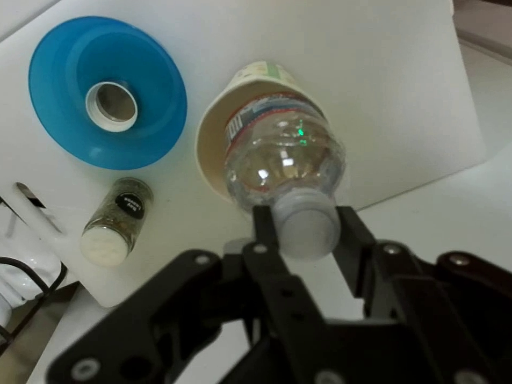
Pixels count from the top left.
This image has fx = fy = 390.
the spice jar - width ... 4cm
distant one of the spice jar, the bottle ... the spice jar
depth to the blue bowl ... 32cm
